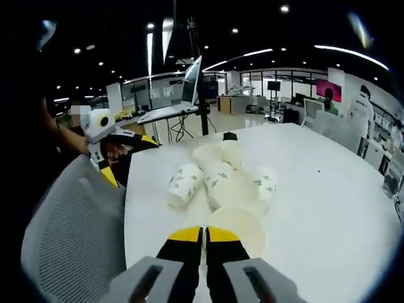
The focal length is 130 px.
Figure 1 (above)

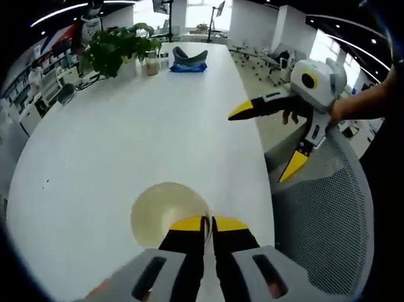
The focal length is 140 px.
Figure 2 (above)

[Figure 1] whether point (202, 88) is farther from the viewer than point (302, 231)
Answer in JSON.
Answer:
{"estimate": true}
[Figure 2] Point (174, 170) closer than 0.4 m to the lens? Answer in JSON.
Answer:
{"estimate": true}
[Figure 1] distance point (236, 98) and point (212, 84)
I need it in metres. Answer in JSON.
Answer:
{"estimate_m": 1.6}
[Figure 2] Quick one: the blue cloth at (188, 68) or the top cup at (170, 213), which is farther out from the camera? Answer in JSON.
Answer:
{"estimate": "blue cloth"}
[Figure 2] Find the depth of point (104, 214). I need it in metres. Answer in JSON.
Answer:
{"estimate_m": 0.2}
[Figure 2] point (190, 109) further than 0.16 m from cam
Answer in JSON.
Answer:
{"estimate": true}
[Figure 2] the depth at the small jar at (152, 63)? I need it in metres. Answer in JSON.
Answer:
{"estimate_m": 0.5}
